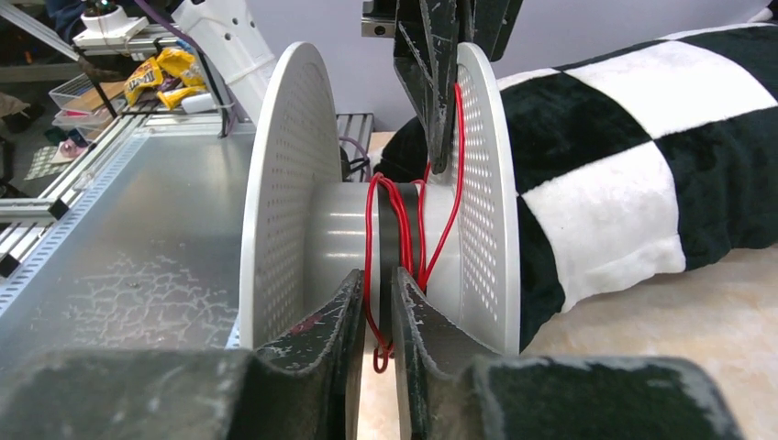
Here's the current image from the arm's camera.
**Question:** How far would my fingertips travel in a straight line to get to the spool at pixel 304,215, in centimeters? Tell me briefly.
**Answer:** The separation between the fingertips and the spool at pixel 304,215 measures 4 centimeters.

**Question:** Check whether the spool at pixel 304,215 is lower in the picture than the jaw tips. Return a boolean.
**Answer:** False.

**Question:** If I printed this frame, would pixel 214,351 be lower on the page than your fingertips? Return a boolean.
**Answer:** True.

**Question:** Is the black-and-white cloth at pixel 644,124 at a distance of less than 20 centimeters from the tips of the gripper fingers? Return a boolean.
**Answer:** false

